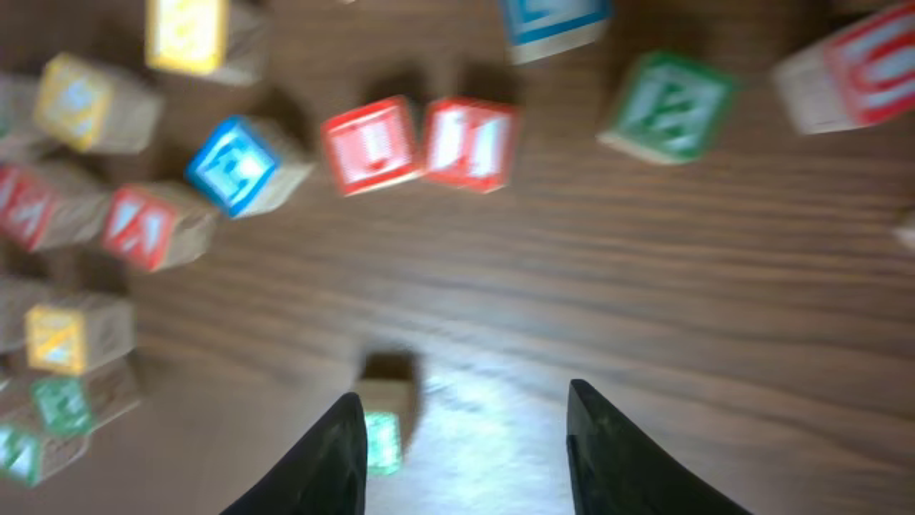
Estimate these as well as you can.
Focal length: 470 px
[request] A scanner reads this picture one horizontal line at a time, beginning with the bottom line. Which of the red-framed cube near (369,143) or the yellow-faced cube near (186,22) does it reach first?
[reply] the red-framed cube
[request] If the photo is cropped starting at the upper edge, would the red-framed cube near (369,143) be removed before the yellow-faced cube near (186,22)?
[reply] no
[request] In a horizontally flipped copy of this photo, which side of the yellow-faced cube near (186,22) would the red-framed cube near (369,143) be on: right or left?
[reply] left
